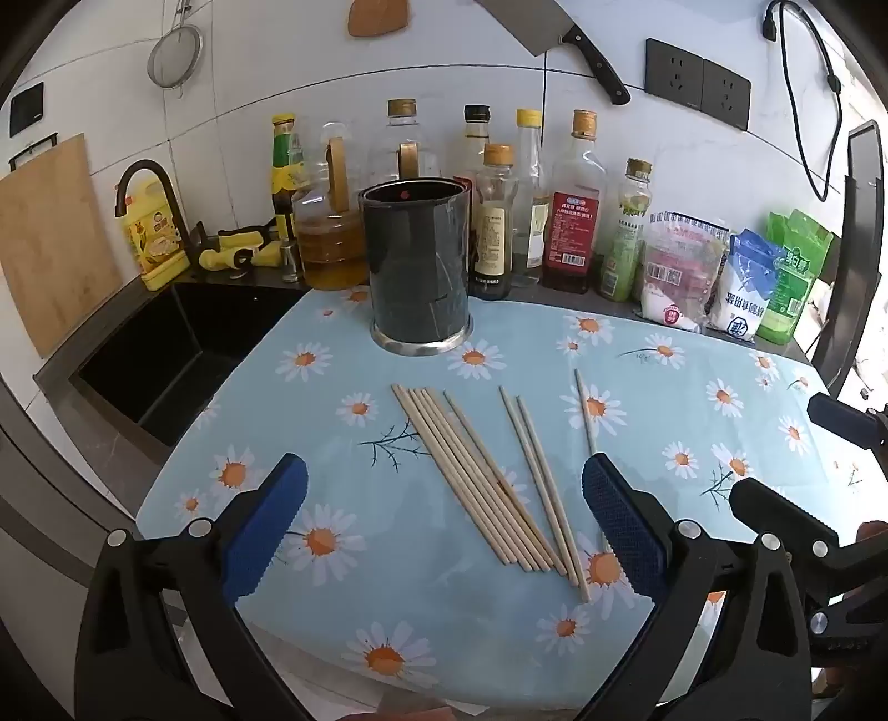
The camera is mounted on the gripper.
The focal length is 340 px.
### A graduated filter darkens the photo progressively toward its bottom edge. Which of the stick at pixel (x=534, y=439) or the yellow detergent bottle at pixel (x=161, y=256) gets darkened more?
The stick

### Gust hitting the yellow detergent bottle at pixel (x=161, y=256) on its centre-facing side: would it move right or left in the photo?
Left

